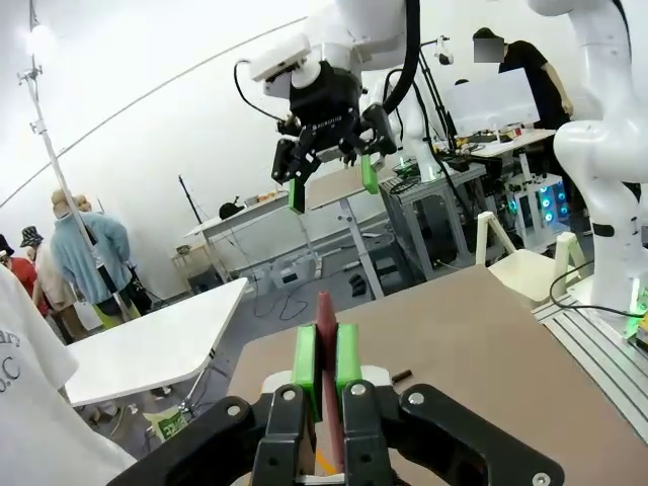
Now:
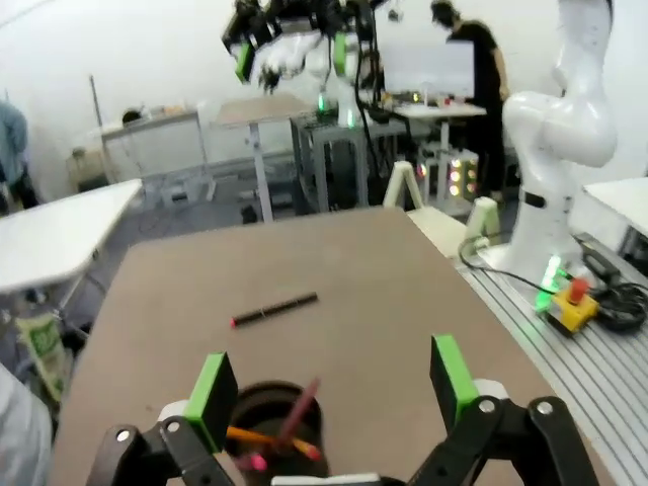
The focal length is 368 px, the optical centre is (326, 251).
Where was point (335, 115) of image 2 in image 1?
[417, 173]
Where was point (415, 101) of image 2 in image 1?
[488, 139]
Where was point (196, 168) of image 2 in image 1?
[301, 248]
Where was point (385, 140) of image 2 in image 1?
[470, 184]
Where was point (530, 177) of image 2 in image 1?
[593, 208]
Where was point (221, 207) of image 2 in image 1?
[330, 280]
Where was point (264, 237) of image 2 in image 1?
[366, 318]
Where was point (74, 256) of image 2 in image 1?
[193, 358]
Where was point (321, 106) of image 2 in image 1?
[403, 165]
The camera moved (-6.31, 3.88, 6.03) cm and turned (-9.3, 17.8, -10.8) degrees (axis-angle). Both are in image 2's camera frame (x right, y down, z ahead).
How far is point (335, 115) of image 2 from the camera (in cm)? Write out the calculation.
In image 1: (417, 173)
Lens distortion: too large to triangulate
Estimated depth ~ 257.1 cm
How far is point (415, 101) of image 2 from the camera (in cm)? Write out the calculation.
In image 1: (488, 139)
Lens distortion: too large to triangulate
Estimated depth ~ 244.6 cm
